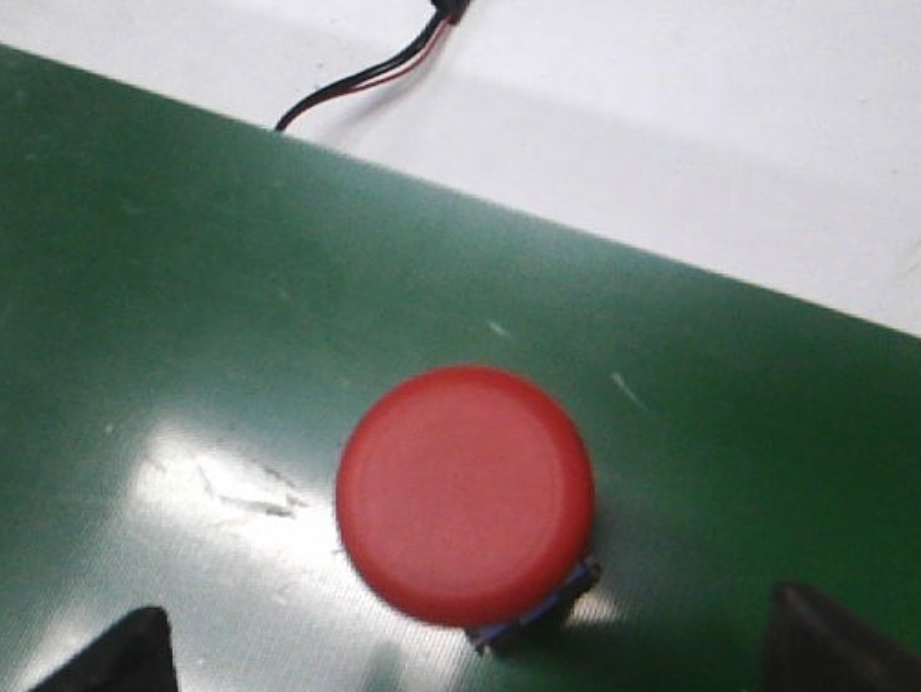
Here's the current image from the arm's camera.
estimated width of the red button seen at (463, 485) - 0.03 meters
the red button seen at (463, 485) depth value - 0.12 meters
